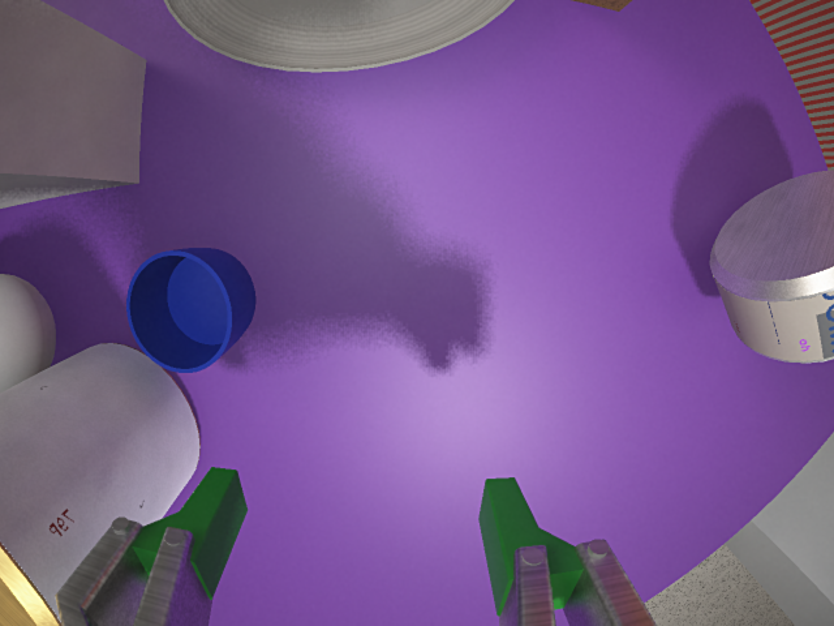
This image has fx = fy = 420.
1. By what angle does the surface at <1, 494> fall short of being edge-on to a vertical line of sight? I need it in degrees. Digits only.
0
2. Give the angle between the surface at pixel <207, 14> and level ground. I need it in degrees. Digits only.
20
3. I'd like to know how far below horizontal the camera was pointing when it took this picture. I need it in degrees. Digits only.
77
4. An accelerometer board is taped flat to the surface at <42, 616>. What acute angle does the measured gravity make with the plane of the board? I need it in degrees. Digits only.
45
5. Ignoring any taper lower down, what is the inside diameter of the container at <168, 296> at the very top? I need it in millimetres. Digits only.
37
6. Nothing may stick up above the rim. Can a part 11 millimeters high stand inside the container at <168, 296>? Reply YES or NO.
YES
